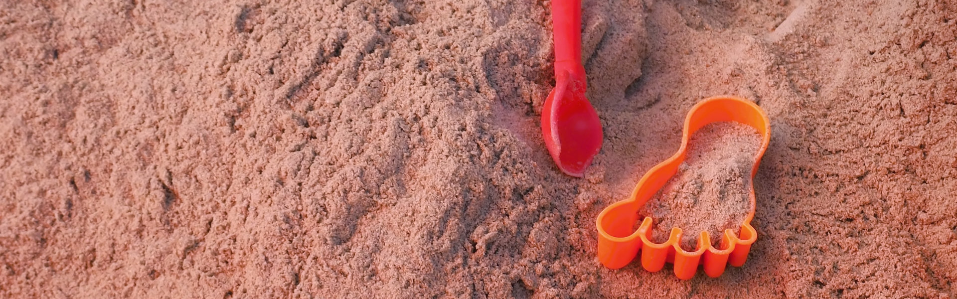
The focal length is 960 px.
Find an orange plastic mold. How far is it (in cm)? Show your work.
Location: (657, 178)
Opposite edges: (614, 268), (754, 105)
Span in pixels = √((754 − 614)² + (268 − 105)²) = 215 px
Real span ≈ 13.0 cm
Depth = focal length × real span / span in pixels = 960 × 13.0 / 215 = 58.0 cm
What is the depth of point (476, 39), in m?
0.63
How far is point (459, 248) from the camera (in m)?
0.57
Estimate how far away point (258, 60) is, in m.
0.61
